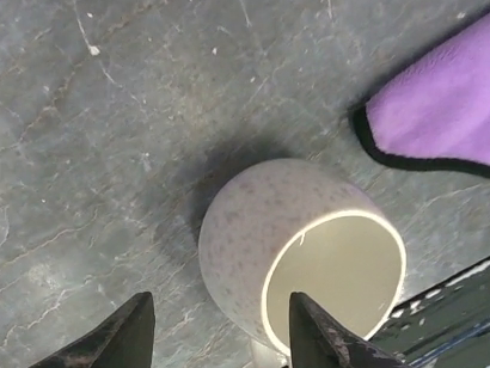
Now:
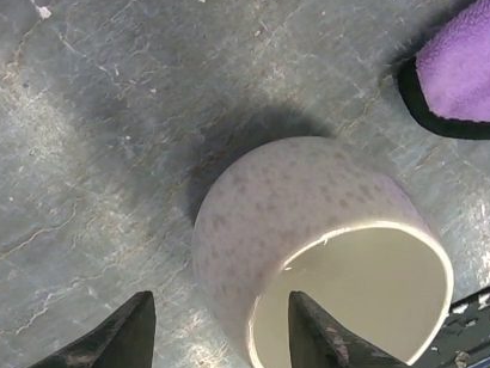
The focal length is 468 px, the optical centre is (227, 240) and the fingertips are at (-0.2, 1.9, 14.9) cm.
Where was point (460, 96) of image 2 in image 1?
[396, 136]
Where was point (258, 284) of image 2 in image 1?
[272, 257]
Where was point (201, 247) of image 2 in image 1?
[215, 238]
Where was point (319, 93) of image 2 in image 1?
[295, 129]
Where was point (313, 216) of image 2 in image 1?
[312, 206]
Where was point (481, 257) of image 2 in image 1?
[412, 269]
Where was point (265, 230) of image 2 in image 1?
[276, 217]
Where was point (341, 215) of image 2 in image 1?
[331, 206]
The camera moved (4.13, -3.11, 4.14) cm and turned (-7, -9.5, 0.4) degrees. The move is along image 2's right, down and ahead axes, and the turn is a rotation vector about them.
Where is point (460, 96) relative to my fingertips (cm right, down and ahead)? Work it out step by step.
In image 1: (396, 136)
Lens distortion: small
Without the rotation = (396, 136) rotated by (7, 9.5, -0.4) degrees = (498, 61)
Disparity in x = 498 − 460 = 38 px
Pixels from centre = 498 − 227 = 271 px
Depth = (focal length × move right − pixels from centre × move ahead) ÷ disparity = (468 × 4.13 − 271 × 4.14) ÷ 38 = (1932.84 − 1121.94) ÷ 38 = 810.9 ÷ 38 = 21.3 cm
Right of the camera ≈ 10.7 cm
Down from the camera ≈ -6.7 cm
From the fingertips = (right, down, depth) − fingertips = (10.7, -6.7, 21.3) − (-0.2, 1.9, 14.9) = (10.9, -8.6, 6.4) cm
Between the fingers? no
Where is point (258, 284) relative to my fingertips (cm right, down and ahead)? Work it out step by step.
In image 1: (272, 257)
Lens distortion: small
Without the rotation = (272, 257) rotated by (7, 9.5, -0.4) degrees = (353, 199)
Disparity in x = 353 − 258 = 95 px
Pixels from centre = 353 − 227 = 126 px
Depth = (focal length × move right − pixels from centre × move ahead) ÷ disparity = (468 × 4.13 − 126 × 4.14) ÷ 95 = (1932.84 − 521.64) ÷ 95 = 1411.2 ÷ 95 = 14.9 cm
Right of the camera = (x − centre x) × depth ÷ focal length = (258 − 227) × 14.9 ÷ 468 = 1.0 cm
Down from the camera = (y − centre y) × depth ÷ focal length = (284 − 240) × 14.9 ÷ 468 = 1.4 cm
From the fingertips = (right, down, depth) − fingertips = (1.0, 1.4, 14.9) − (-0.2, 1.9, 14.9) = (1.2, -0.5, 0.0) cm
Between the fingers? yes
